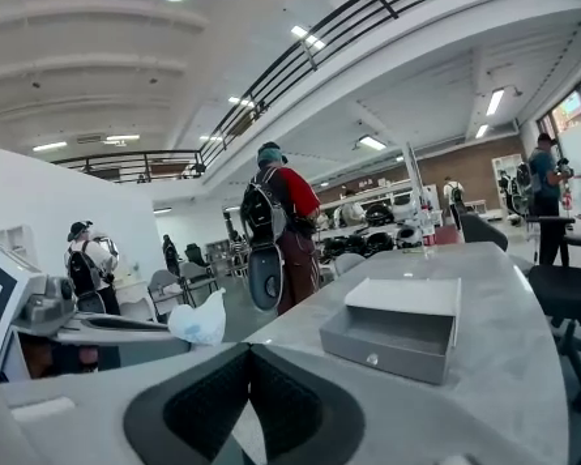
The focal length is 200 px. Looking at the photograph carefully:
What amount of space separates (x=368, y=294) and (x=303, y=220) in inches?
35.66

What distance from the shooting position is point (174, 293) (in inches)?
98.06

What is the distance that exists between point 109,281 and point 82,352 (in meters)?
2.439

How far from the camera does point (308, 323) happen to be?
1.718 feet

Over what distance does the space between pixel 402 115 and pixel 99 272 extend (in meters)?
5.311

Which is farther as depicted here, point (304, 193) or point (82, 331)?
point (304, 193)

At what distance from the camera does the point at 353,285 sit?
0.738 metres

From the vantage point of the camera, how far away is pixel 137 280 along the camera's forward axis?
222.0cm

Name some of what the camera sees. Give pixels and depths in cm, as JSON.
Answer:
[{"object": "box", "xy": [394, 323], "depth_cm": 39.0}]

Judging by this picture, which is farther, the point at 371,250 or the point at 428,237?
the point at 371,250

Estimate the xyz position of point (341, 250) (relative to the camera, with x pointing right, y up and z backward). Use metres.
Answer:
(0.743, -0.250, -2.873)

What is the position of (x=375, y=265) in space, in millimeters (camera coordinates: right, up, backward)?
(408, -153, -922)

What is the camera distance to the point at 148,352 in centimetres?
10.3

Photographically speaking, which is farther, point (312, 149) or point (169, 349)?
point (312, 149)

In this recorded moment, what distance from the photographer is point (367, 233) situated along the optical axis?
268.8 centimetres

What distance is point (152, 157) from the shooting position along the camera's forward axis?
434.3 cm

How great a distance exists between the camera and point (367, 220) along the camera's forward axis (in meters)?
2.459

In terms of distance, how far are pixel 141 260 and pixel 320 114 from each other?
3.469 meters
